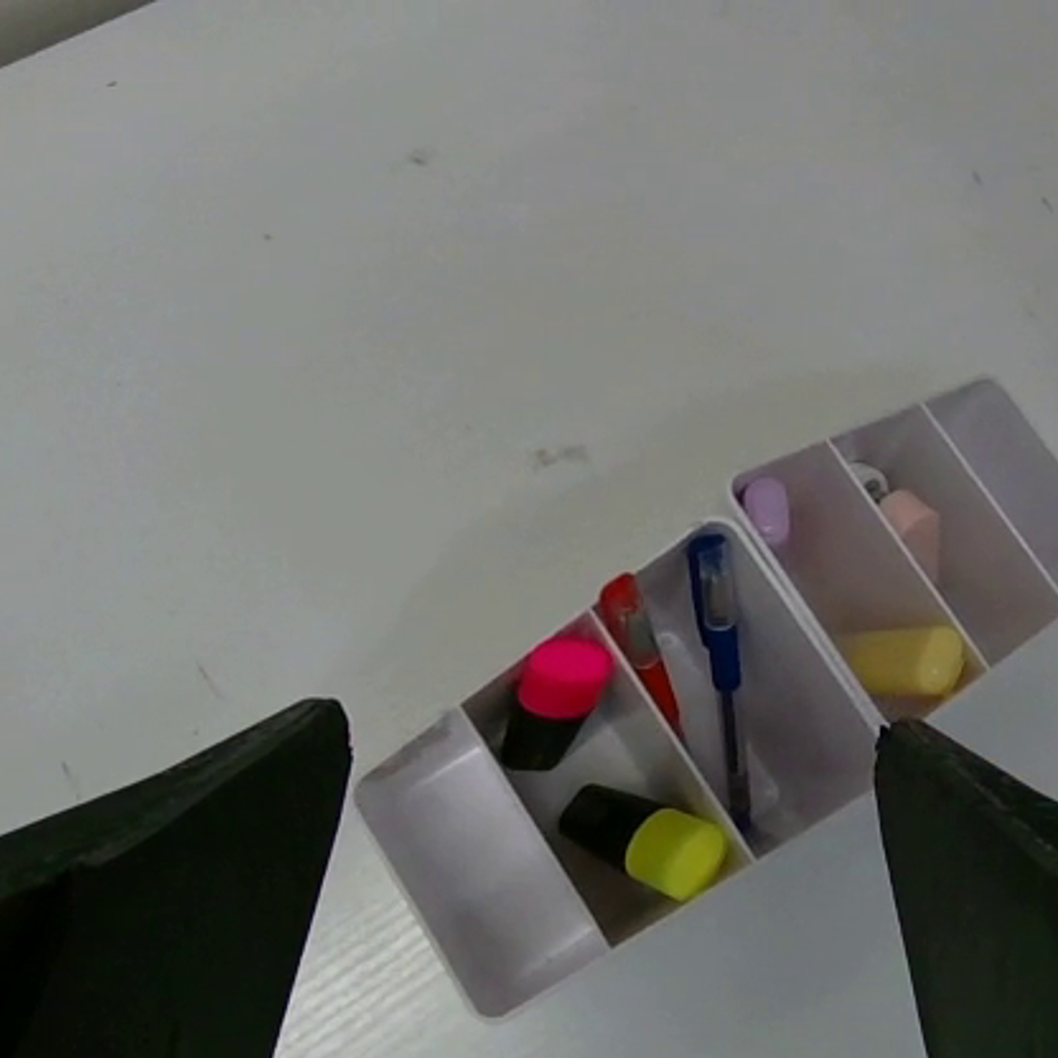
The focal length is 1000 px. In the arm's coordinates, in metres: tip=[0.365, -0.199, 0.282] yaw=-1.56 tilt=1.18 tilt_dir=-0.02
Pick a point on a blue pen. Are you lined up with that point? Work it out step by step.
Blue pen: at (721, 662)
Where the gripper would land if lowered vertically: (573, 853)
Offset right in the image ≈ 0.047 m
Offset up in the image ≈ 0.058 m
Image right, in the arm's axes = (cos(yaw), sin(yaw)) = (cos(-1.56), sin(-1.56)) = (0.011, -1.000)
Image up, in the arm's axes = (-sin(yaw), cos(yaw)) = (1.000, 0.011)
Move = offset right × image right + offset up × image up = 0.047 × (0.011, -1.000) + 0.058 × (1.000, 0.011) = (0.059, -0.046) m
Goal = tip + move = (0.365, -0.199) + (0.059, -0.046) = (0.424, -0.245) m
Length of the move = √(0.059² + (-0.046)²) = 0.075 m
Lined up (within 0.02 m)? 0.075 ≥ 0.02, so no
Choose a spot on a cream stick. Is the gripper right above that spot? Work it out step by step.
Cream stick: at (901, 662)
Where the gripper would land if lowered vertically: (573, 853)
Offset right in the image ≈ 0.103 m
Offset up in the image ≈ 0.055 m
Image right, in the arm's axes = (cos(yaw), sin(yaw)) = (cos(-1.56), sin(-1.56)) = (0.011, -1.000)
Image up, in the arm's axes = (-sin(yaw), cos(yaw)) = (1.000, 0.011)
Move = offset right × image right + offset up × image up = 0.103 × (0.011, -1.000) + 0.055 × (1.000, 0.011) = (0.056, -0.102) m
Goal = tip + move = (0.365, -0.199) + (0.056, -0.102) = (0.421, -0.301) m
Length of the move = √(0.056² + (-0.102)²) = 0.116 m
Lined up (within 0.02 m)? 0.116 ≥ 0.02, so no
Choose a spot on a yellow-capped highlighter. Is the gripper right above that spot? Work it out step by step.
Yellow-capped highlighter: at (659, 845)
Where the gripper would land if lowered vertically: (573, 853)
Offset right in the image ≈ 0.026 m
Offset up in the image ≈ -0.003 m
Image right, in the arm's axes = (cos(yaw), sin(yaw)) = (cos(-1.56), sin(-1.56)) = (0.011, -1.000)
Image up, in the arm's axes = (-sin(yaw), cos(yaw)) = (1.000, 0.011)
Move = offset right × image right + offset up × image up = 0.026 × (0.011, -1.000) + (-0.003) × (1.000, 0.011) = (-0.003, -0.026) m
Goal = tip + move = (0.365, -0.199) + (-0.003, -0.026) = (0.362, -0.225) m
Length of the move = √((-0.003)² + (-0.026)²) = 0.026 m
Lined up (within 0.02 m)? 0.026 ≥ 0.02, so no
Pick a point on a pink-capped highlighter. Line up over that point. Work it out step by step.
Pink-capped highlighter: at (558, 687)
Where the gripper would land if lowered vertically: (573, 853)
Offset right in the image ≈ -0.008 m
Offset up in the image ≈ 0.044 m
Image right, in the arm's axes = (cos(yaw), sin(yaw)) = (cos(-1.56), sin(-1.56)) = (0.011, -1.000)
Image up, in the arm's axes = (-sin(yaw), cos(yaw)) = (1.000, 0.011)
Move = offset right × image right + offset up × image up = -0.008 × (0.011, -1.000) + 0.044 × (1.000, 0.011) = (0.044, 0.008) m
Goal = tip + move = (0.365, -0.199) + (0.044, 0.008) = (0.409, -0.191) m
Length of the move = √(0.044² + 0.008²) = 0.045 m
Lined up already (within 0.02 m)? 0.045 ≥ 0.02, so no
